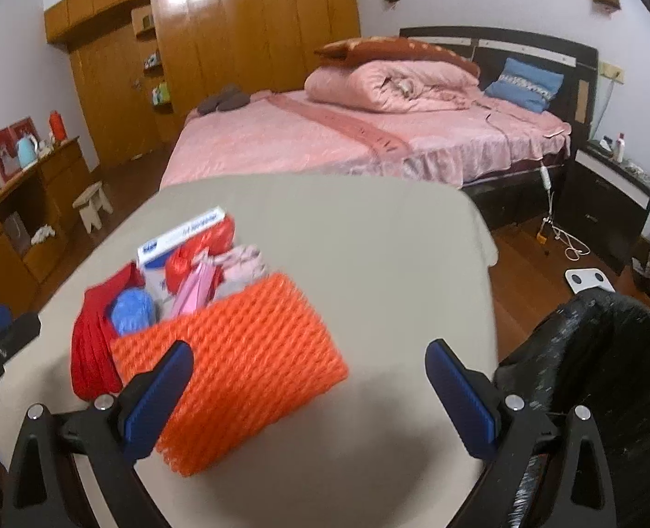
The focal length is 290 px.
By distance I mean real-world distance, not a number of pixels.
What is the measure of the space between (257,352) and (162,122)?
3503 mm

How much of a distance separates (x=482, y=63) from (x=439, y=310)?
2.113 metres

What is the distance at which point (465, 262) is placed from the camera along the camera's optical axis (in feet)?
0.907

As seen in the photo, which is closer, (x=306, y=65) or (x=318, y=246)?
(x=318, y=246)

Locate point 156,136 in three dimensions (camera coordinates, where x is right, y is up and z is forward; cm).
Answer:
(-210.5, 162.0, 286.2)

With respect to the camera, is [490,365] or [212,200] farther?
[212,200]

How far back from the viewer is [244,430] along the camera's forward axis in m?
0.153

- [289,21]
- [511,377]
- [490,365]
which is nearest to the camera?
[511,377]

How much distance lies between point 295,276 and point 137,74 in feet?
12.207

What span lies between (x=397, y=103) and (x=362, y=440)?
1.134m

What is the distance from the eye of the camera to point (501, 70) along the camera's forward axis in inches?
50.21

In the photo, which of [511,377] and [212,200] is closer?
[511,377]

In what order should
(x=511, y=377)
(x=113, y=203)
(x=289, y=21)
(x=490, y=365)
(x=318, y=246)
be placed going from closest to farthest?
(x=511, y=377) < (x=490, y=365) < (x=318, y=246) < (x=113, y=203) < (x=289, y=21)

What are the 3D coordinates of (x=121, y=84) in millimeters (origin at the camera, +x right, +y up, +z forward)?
(-2442, 2212, 2256)

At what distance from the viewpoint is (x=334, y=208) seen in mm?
367

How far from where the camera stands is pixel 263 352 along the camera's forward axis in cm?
17.6

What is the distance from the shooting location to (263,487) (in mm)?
135

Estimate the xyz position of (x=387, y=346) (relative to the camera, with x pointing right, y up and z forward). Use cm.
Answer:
(4.9, -6.4, 21.3)

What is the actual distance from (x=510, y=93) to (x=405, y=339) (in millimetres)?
1679

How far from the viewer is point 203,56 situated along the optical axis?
2201mm

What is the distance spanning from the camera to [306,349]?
0.185m

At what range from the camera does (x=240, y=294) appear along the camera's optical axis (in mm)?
192

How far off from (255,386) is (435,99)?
129.9 centimetres
